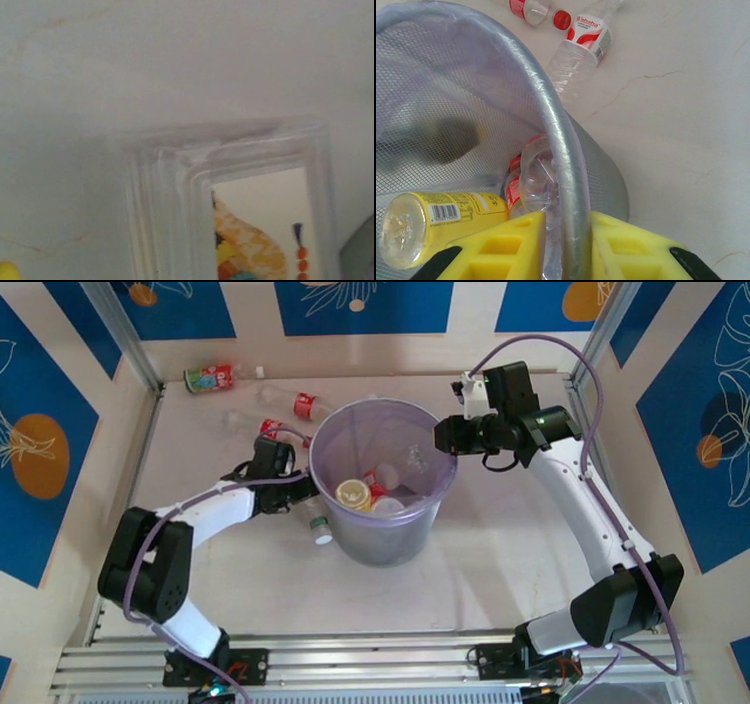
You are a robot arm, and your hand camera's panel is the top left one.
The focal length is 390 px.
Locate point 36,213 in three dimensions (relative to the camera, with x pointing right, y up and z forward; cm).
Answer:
(-4.8, -2.3, 12.6)

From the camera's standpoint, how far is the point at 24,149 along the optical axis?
12.5 centimetres

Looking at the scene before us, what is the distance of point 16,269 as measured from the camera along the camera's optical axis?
3.79 inches

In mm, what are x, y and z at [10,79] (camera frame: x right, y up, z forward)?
(-55, 19, 124)

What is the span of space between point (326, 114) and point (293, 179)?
84mm

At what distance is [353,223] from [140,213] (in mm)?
98

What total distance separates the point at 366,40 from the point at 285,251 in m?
0.126

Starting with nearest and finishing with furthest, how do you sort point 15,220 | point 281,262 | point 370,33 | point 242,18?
1. point 281,262
2. point 15,220
3. point 242,18
4. point 370,33

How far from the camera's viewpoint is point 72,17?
131mm

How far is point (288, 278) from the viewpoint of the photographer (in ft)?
0.301

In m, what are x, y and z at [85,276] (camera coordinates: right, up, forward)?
(-0.033, -0.045, 0.131)

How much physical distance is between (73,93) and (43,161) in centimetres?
2.4

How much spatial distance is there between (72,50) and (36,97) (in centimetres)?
1.9

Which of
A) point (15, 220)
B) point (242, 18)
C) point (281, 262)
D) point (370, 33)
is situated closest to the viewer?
point (281, 262)

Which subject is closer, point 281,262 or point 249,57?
point 281,262

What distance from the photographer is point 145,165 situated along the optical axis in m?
0.139

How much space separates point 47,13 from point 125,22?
2.5cm

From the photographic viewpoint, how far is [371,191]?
0.577 feet

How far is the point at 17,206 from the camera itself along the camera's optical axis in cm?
12.4

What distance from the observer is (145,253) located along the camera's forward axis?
0.450 feet

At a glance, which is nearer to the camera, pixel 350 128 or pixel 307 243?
pixel 307 243

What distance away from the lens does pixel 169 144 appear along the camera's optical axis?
142 millimetres

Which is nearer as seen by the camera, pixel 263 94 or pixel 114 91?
pixel 114 91
